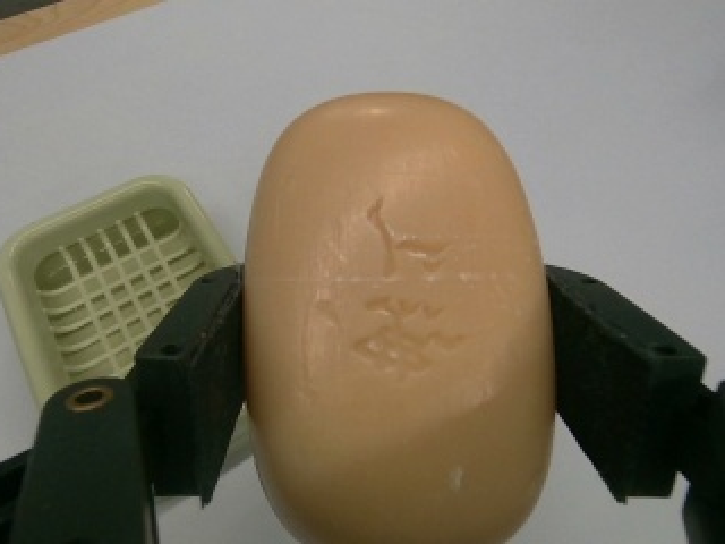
[request] Is the spot at pixel (x=130, y=420) set back farther from the camera than the spot at pixel (x=646, y=143)? Answer yes or no.
[reply] No
[request] I want to know how far the spot at pixel (x=225, y=75) is from the camera.
[reply] Roughly 0.302 meters
[request] Please identify which of the spot at pixel (x=254, y=26) and the spot at pixel (x=155, y=221) is nearest the camera.
[reply] The spot at pixel (x=155, y=221)
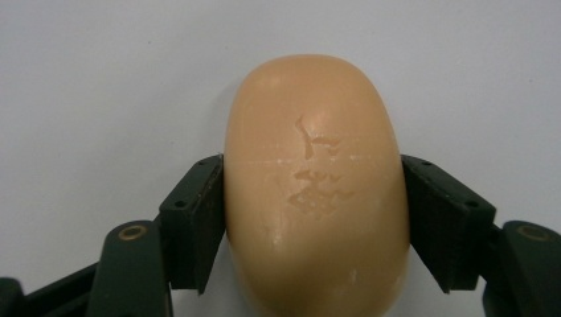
[request] Is the spot at pixel (x=39, y=25) set back farther from the camera than the spot at pixel (x=253, y=284)? Answer yes or no.
[reply] Yes
[request] I want to know how far the spot at pixel (x=35, y=230) is from the camera.
[reply] Roughly 0.108 meters
[request] Please identify which of the spot at pixel (x=379, y=24) and the spot at pixel (x=232, y=267) is nearest the camera.
[reply] The spot at pixel (x=232, y=267)
